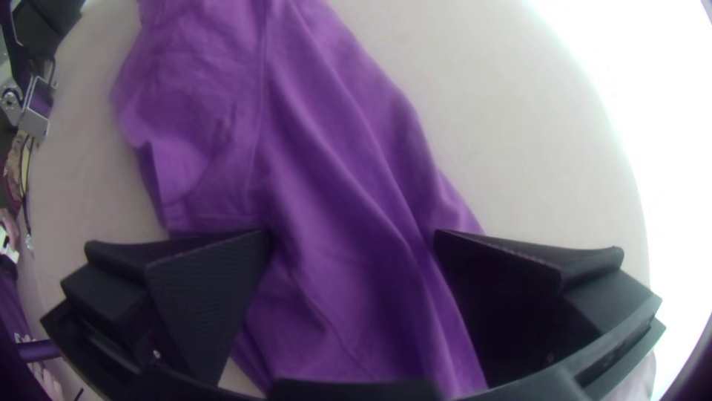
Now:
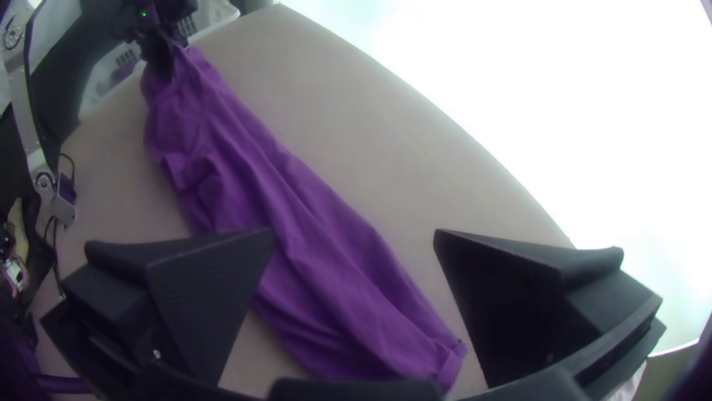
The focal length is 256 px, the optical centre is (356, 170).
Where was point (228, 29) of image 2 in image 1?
out of view
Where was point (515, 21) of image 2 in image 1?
out of view
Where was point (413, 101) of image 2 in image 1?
[552, 37]
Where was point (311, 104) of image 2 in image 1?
out of view
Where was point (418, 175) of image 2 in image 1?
[563, 152]
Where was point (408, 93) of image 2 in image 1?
[545, 24]
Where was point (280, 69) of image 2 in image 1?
out of view
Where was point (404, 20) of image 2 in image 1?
out of view
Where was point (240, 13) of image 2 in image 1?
out of view
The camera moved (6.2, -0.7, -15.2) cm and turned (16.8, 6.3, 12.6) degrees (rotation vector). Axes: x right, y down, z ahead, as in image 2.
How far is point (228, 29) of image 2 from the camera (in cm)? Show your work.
Same point in image 1: out of view, so can't triangulate
Depth by eye ≈ 50.6 cm
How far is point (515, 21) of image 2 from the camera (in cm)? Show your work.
Same point in image 1: out of view, so can't triangulate
Depth by eye ≈ 28.9 cm
